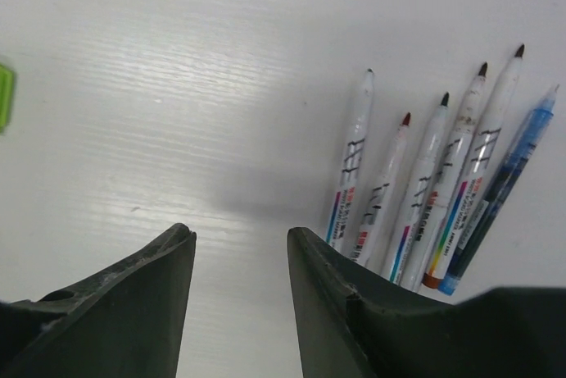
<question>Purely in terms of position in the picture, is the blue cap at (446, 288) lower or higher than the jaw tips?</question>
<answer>lower</answer>
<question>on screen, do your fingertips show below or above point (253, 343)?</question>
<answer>above</answer>
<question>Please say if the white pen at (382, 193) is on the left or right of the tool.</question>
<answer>right</answer>
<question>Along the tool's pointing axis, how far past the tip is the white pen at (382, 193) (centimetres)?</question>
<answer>4.3 centimetres</answer>
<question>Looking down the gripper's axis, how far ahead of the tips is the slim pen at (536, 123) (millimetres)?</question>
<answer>61 millimetres</answer>
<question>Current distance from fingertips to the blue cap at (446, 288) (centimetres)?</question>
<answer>13.7 centimetres</answer>
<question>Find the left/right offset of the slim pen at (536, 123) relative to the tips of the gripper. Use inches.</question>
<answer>right: 6.1 inches</answer>
